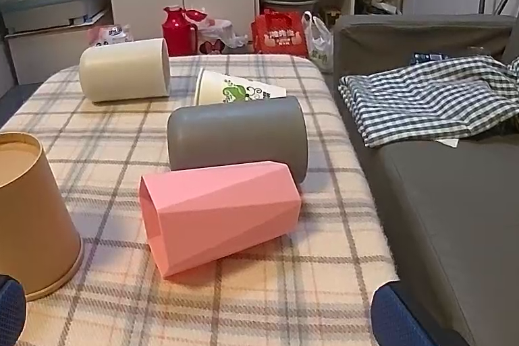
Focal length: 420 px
If the picture were gradually cropped from its right side, which of the cream cup seen at (x=124, y=71) or the grey cup seen at (x=237, y=139) would survive longer? -> the cream cup
With y measured upward from the image's bottom edge, which of the cream cup seen at (x=124, y=71) or the grey cup seen at (x=237, y=139) comes first when sorting by y ascending? -> the grey cup
For someone behind the camera facing the same way, is the cream cup seen at (x=124, y=71) on their left-hand side? -> yes
Which image half, left or right, should the arm drop a lid in so it is on the other side from the part of the checked cloth seen at (x=451, y=102)? -> left
Which of the image's two halves, left or right, should you print if you want the part of the checked cloth seen at (x=451, y=102) in the print? -> right
Someone ordered these by distance from the lens, farthest first: the pink faceted cup seen at (x=219, y=217), then the cream cup seen at (x=124, y=71). Is that wrong or correct? -> wrong
